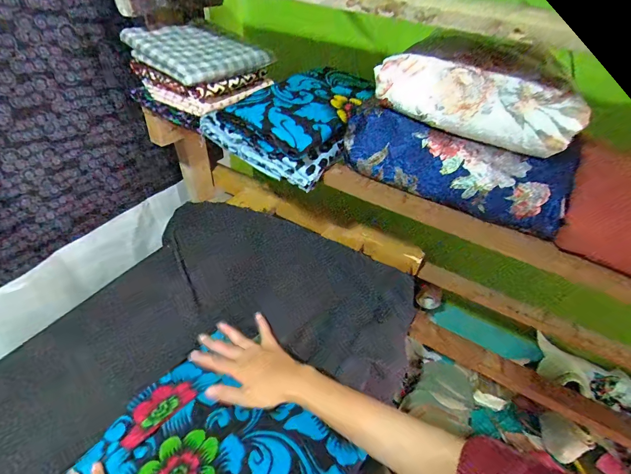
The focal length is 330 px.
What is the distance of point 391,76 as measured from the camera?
402 mm

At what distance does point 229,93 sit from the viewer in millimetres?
548

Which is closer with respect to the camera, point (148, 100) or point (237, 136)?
point (237, 136)

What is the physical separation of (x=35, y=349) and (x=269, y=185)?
52.1 centimetres

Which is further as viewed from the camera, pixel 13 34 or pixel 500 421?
pixel 500 421

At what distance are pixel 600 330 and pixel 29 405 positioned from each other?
87.2cm

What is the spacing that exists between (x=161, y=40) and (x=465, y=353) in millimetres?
724

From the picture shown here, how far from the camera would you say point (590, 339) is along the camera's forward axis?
595 mm

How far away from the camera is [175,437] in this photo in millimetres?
392

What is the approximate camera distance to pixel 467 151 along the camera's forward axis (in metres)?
0.407

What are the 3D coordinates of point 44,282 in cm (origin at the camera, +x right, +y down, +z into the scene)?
(-56.2, 9.5, 68.7)

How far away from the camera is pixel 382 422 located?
381 millimetres

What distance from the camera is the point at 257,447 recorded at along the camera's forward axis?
1.287ft

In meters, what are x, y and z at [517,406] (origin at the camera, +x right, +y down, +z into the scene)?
(0.399, 0.335, 0.653)

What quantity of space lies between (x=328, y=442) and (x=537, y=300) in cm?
42.9

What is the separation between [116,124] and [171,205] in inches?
9.58

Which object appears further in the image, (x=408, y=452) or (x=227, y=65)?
(x=227, y=65)

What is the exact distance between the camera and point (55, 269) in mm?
699

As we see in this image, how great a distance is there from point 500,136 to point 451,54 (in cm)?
11.6

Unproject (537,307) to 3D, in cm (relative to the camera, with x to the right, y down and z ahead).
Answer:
(39.8, 12.6, 59.4)

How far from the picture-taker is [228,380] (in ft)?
1.445

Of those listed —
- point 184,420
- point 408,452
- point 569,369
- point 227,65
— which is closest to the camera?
point 408,452

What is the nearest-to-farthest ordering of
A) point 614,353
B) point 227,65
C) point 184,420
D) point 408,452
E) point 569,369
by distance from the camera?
1. point 408,452
2. point 184,420
3. point 227,65
4. point 614,353
5. point 569,369
